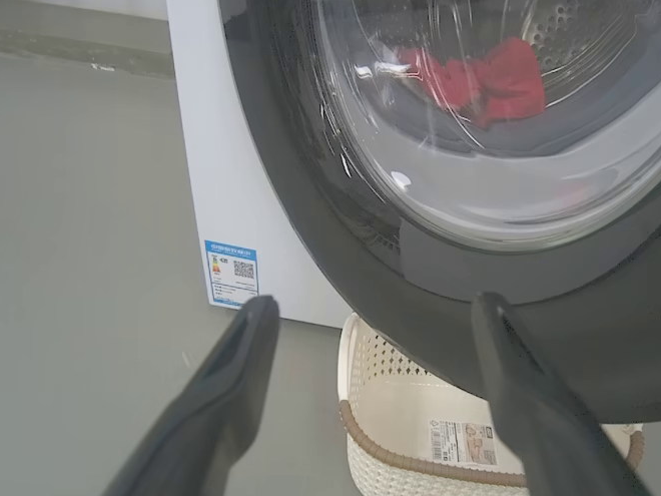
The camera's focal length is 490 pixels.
3D dist point (184, 347) to point (172, 218) = 0.293 metres
nearer item, point (25, 137) vs point (654, 458) = Point (654, 458)
measured depth of point (172, 218) = 0.889 metres
est. distance point (654, 458) to point (180, 344) = 0.633 metres
sensor-to-point (184, 347) distance = 0.676 metres
